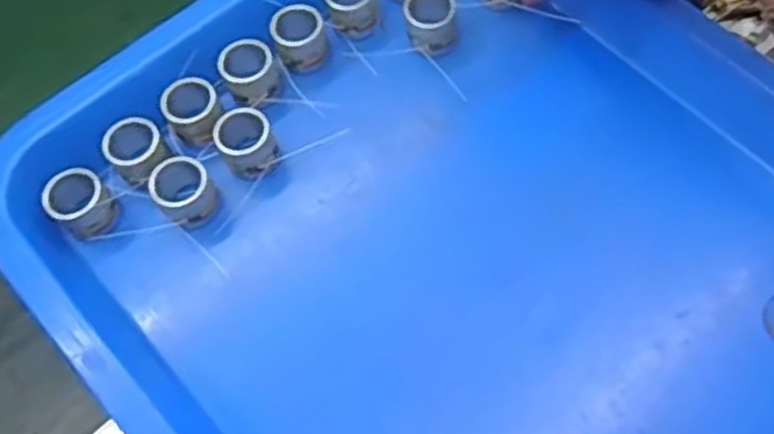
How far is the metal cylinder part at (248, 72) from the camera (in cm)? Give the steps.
Edges: (232, 41), (268, 99)
Actual span ~ 3.2 cm
Apparent span = sqrt((268 - 232)**2 + (99 - 41)**2) = 68 px
Focal length ~ 820 px
Depth = focal length * actual span / apparent span = 820 * 3.2 / 68 = 38.6 cm
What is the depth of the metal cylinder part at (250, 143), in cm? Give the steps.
Edges: (233, 108), (260, 175)
Actual span ~ 3.3 cm
Apparent span = sqrt((260 - 233)**2 + (175 - 108)**2) = 72 px
Depth = focal length * actual span / apparent span = 820 * 3.3 / 72 = 37.6 cm
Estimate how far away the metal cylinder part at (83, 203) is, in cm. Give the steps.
Edges: (53, 176), (109, 231)
Actual span ~ 3.5 cm
Apparent span = sqrt((109 - 53)**2 + (231 - 176)**2) = 78 px
Depth = focal length * actual span / apparent span = 820 * 3.5 / 78 = 36.8 cm
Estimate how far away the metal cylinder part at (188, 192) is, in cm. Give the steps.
Edges: (164, 160), (203, 223)
Actual span ~ 3.3 cm
Apparent span = sqrt((203 - 164)**2 + (223 - 160)**2) = 74 px
Depth = focal length * actual span / apparent span = 820 * 3.3 / 74 = 36.6 cm
